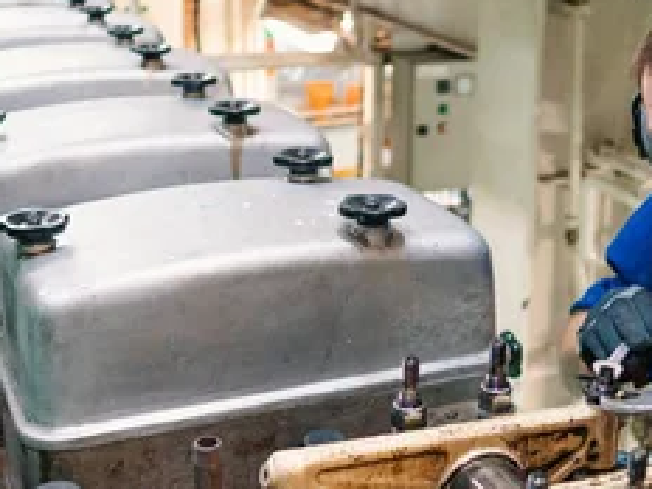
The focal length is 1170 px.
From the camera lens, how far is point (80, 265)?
125 cm

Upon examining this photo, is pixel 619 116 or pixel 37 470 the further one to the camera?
pixel 619 116

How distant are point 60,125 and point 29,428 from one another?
690 mm

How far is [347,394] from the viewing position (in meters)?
1.28

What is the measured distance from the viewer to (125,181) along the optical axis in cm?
170

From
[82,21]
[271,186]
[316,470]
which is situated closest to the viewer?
[316,470]

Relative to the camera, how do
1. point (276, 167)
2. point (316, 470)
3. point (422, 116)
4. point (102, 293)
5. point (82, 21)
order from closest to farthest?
1. point (316, 470)
2. point (102, 293)
3. point (276, 167)
4. point (82, 21)
5. point (422, 116)

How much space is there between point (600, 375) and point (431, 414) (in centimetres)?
35

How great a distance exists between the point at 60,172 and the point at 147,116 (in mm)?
208

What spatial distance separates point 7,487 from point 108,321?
343mm

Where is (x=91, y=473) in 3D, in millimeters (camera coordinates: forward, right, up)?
(1222, -234, -232)

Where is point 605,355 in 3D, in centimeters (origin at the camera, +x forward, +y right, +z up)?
(133, 33, -13)

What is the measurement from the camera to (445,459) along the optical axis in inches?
36.7

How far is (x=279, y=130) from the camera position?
180cm

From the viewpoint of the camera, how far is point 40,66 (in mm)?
2230

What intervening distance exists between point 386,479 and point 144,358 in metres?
0.38

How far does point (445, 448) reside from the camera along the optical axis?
0.93m

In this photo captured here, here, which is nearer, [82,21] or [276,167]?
[276,167]

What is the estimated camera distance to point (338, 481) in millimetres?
906

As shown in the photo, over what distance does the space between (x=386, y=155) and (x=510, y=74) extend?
158 centimetres

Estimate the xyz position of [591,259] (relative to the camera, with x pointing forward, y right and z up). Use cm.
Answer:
(312, 72, -4)

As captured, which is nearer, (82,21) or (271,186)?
(271,186)

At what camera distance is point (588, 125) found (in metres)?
3.06
